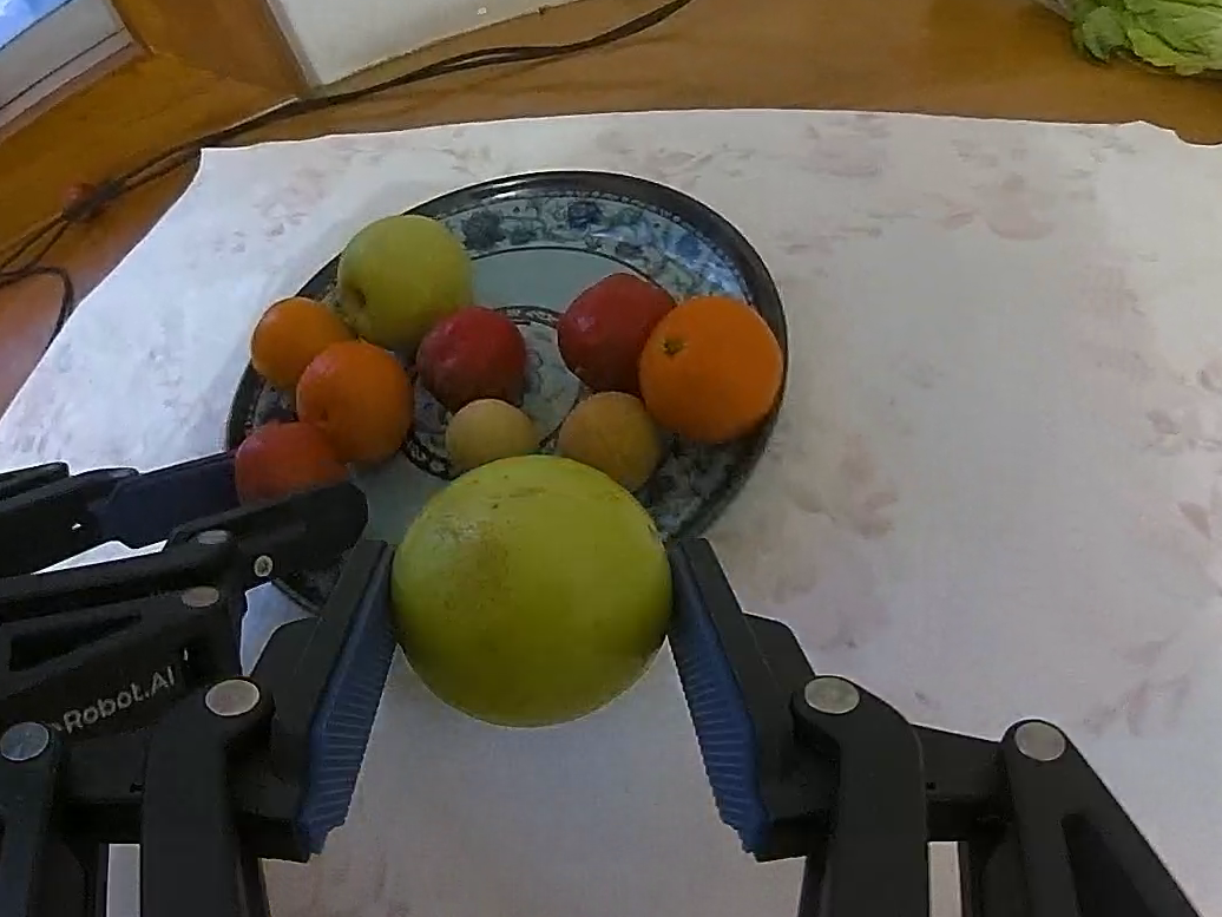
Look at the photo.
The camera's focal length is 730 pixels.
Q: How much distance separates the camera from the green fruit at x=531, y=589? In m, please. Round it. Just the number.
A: 0.10
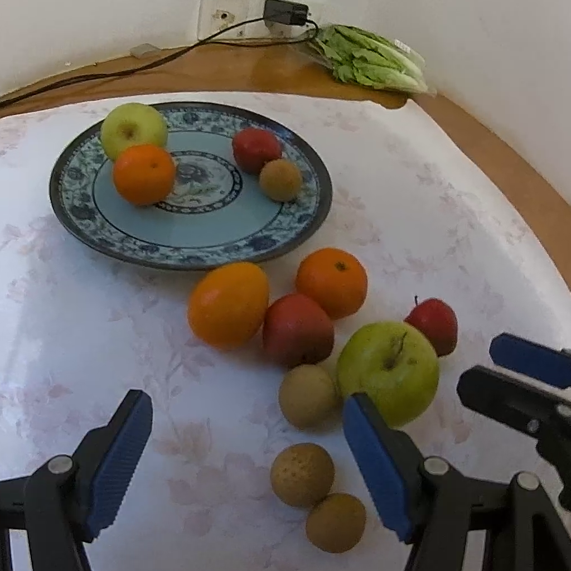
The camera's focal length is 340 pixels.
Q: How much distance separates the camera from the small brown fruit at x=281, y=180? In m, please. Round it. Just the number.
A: 0.19
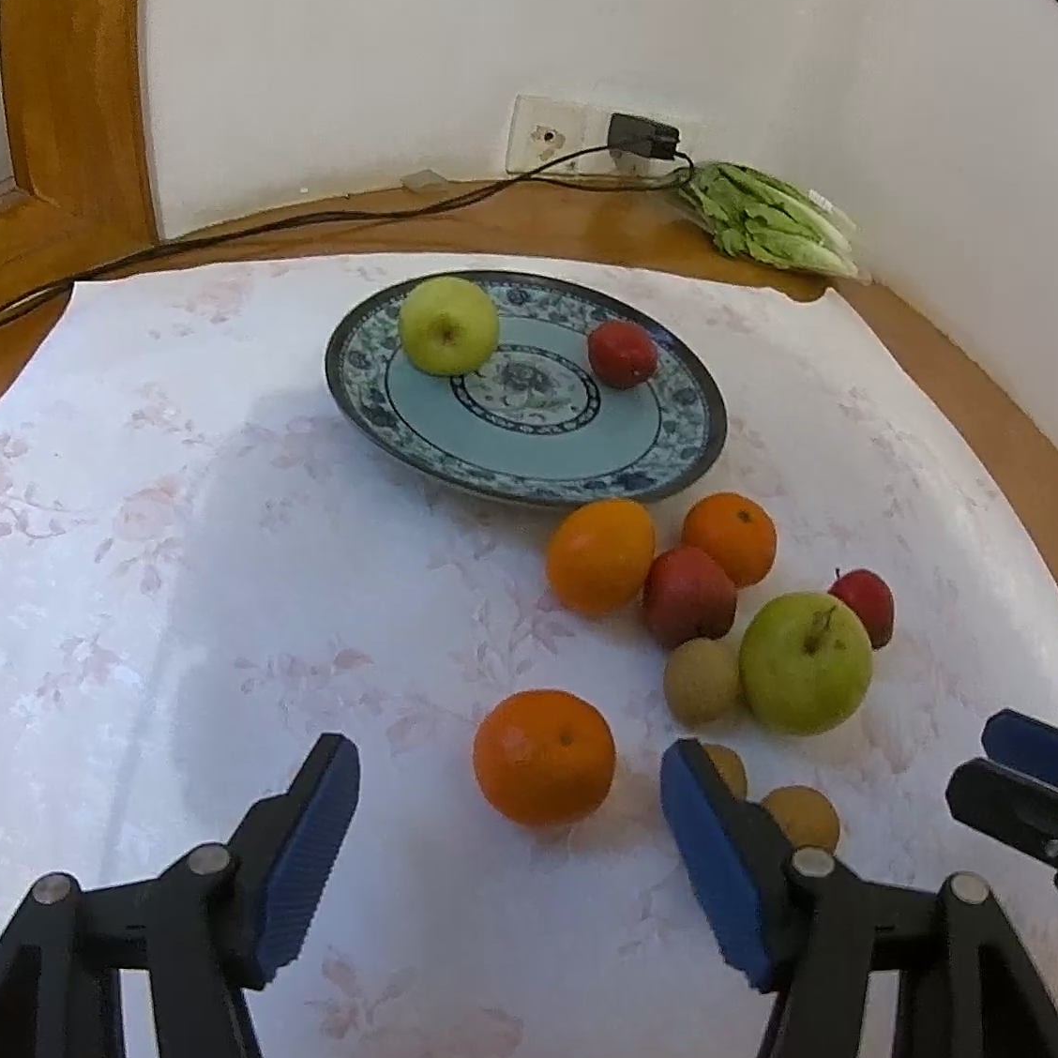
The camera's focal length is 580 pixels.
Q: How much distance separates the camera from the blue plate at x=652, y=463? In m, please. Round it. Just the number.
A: 0.22
